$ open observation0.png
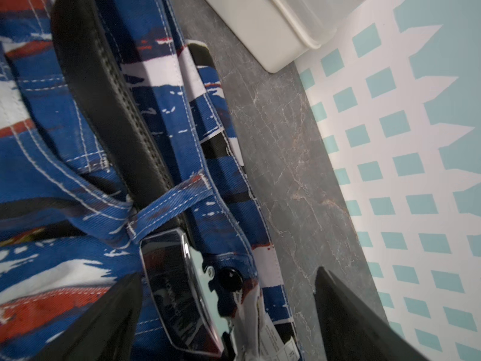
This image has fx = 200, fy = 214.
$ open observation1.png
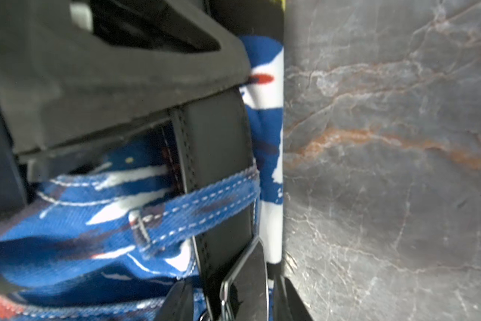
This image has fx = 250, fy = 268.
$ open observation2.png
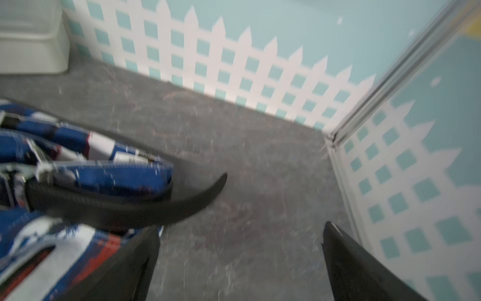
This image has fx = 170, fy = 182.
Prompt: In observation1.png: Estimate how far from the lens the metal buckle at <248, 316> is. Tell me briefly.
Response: Roughly 101 mm.

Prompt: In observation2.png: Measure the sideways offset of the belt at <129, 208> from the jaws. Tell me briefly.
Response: Close to 116 mm left.

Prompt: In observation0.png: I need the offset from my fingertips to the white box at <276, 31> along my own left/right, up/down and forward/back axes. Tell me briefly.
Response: 63 mm right, 127 mm up and 238 mm forward, gripper frame.

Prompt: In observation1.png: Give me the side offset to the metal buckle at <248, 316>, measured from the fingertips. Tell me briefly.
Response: Looks like 7 mm right.

